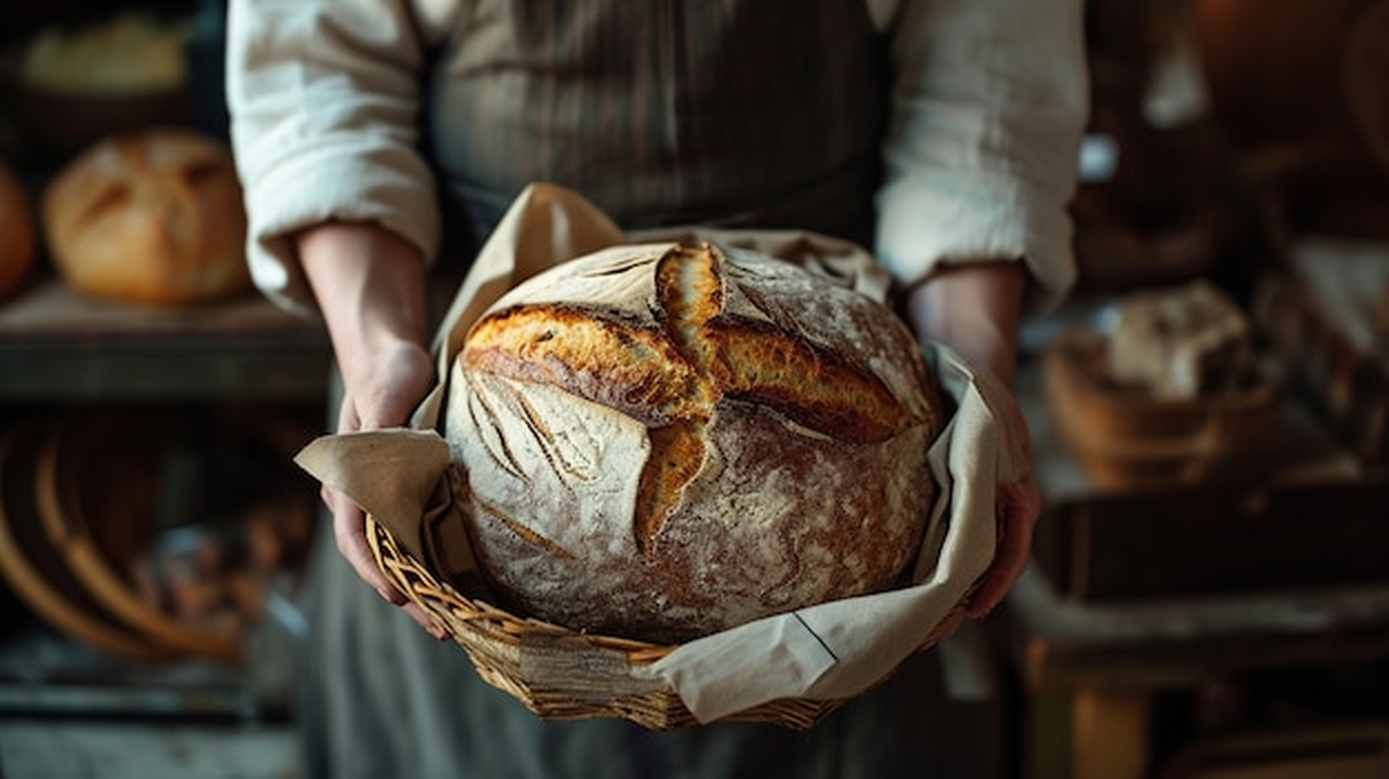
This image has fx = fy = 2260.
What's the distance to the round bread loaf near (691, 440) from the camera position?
113.7 cm

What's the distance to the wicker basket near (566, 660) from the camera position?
108.7 cm

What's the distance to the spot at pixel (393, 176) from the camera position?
132.2 cm

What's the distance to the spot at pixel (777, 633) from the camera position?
109.2 cm

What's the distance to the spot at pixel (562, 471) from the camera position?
114.2 cm

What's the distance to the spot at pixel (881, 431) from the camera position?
116.4 cm

